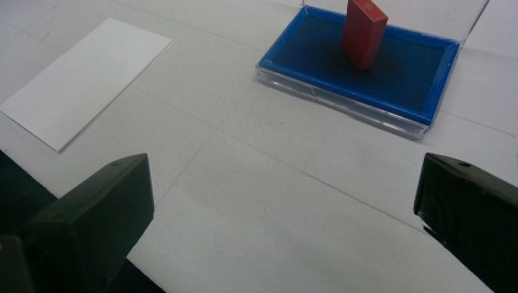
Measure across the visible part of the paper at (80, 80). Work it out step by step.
Actual size ≈ 14.7 cm
Edges: (27, 130), (136, 28)
Size in pixels = √((136 − 27)² + (130 − 28)²) = 149 px
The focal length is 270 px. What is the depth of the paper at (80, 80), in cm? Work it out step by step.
Distance = focal length × actual size / size in pixels = 270 × 14.7 / 149 = 26.6 cm
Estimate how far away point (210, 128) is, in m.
0.212
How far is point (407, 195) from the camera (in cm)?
16.7
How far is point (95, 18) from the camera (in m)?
0.313
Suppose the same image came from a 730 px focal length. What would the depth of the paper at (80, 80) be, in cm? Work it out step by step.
Distance = focal length × actual size / size in pixels = 730 × 14.7 / 149 = 72.0 cm
